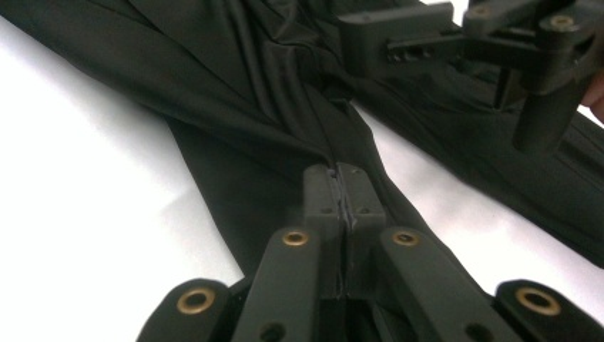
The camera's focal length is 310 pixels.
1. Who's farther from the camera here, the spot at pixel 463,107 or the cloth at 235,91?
The spot at pixel 463,107
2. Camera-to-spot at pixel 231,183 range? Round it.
14cm
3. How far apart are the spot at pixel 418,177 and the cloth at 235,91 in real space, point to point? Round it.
12cm
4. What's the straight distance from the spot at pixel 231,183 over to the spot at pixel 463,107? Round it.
19cm
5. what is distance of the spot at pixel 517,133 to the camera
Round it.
18cm
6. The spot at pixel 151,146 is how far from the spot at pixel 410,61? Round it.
12cm
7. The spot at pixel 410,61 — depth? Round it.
11cm
